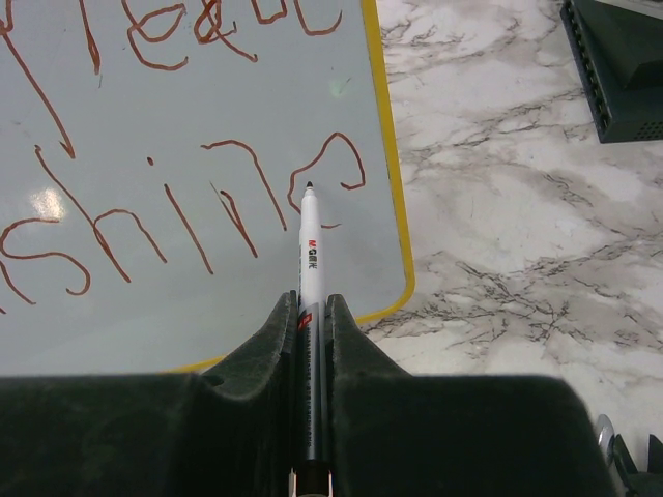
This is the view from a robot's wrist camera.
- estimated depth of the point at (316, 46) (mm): 152
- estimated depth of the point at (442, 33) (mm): 398
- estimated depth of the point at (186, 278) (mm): 206
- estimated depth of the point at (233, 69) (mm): 152
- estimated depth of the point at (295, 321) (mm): 118
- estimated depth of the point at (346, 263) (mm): 214
